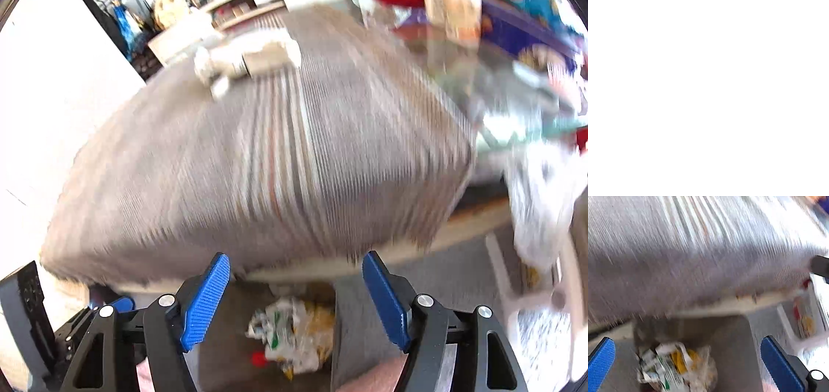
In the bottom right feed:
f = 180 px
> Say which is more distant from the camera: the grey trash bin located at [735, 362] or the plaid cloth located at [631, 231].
The grey trash bin
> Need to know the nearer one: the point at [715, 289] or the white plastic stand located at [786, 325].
The point at [715, 289]
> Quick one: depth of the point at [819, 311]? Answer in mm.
Around 580 mm
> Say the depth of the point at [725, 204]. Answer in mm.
Around 166 mm
